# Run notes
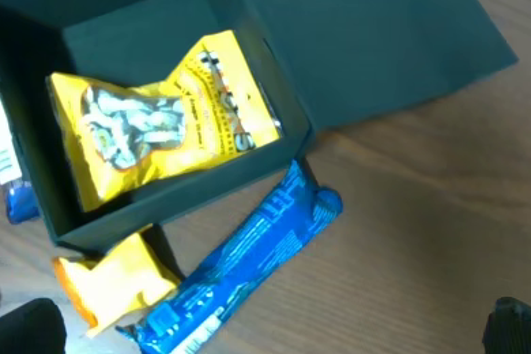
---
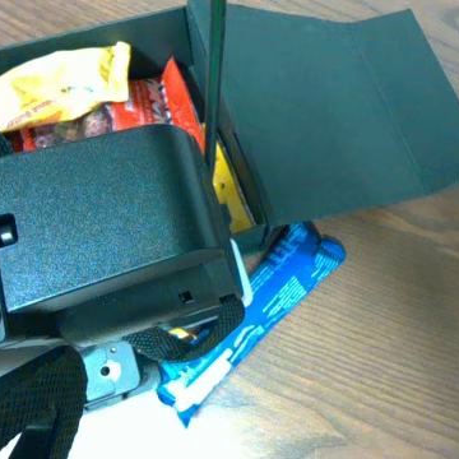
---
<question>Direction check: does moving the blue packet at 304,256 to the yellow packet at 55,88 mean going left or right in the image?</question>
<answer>left</answer>
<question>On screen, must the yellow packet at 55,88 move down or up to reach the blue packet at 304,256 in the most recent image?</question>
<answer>down</answer>
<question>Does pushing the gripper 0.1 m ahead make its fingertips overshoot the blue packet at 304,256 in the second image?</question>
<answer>no</answer>
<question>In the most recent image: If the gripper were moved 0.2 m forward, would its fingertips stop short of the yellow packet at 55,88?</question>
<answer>yes</answer>
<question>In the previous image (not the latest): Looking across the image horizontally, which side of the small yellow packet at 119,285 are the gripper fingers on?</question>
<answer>right</answer>
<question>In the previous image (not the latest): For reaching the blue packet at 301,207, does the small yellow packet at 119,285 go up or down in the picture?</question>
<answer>up</answer>
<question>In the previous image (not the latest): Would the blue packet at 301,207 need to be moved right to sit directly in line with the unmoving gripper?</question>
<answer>no</answer>
